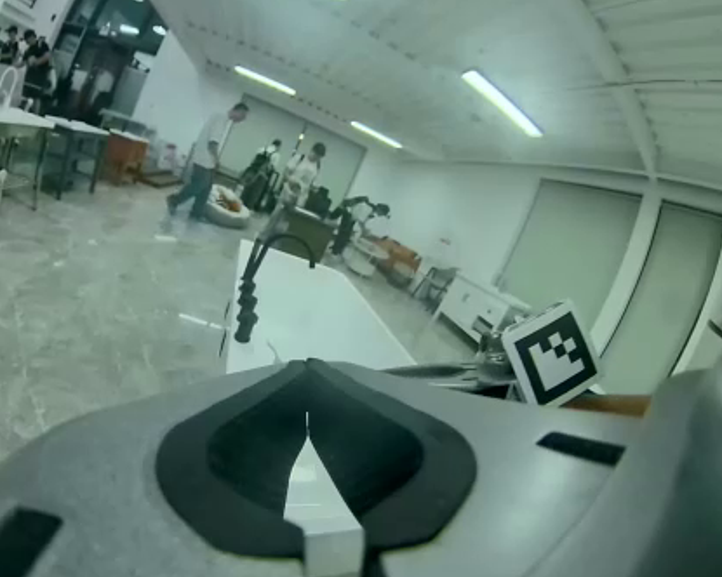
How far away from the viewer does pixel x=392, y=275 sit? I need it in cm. About 496.2 centimetres.
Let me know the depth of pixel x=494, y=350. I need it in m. About 0.244 metres.
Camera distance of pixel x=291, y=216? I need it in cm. About 249.5 centimetres.
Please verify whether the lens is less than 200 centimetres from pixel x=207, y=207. No.
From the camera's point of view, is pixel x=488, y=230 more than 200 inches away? No.
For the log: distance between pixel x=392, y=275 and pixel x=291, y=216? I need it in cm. About 281.2 centimetres.
